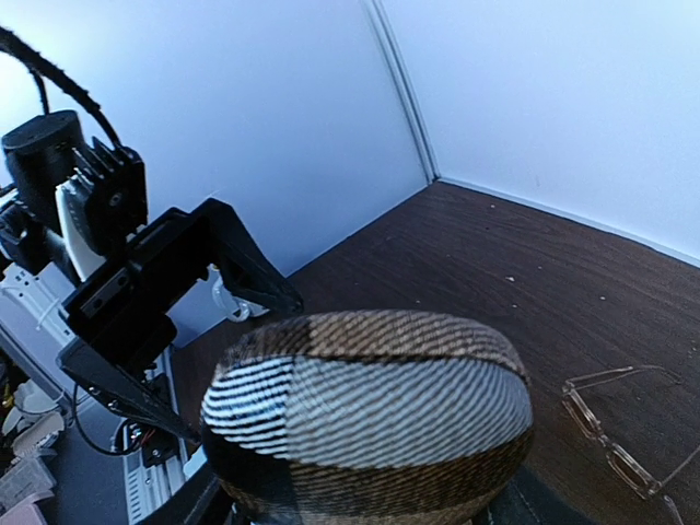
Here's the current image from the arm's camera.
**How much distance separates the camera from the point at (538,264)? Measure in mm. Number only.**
508

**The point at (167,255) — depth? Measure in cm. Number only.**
19.5

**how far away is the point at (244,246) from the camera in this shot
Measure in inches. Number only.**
8.1

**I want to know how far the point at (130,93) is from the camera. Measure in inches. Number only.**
20.4

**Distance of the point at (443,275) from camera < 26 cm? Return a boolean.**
false

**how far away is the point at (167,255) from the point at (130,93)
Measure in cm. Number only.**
51.7

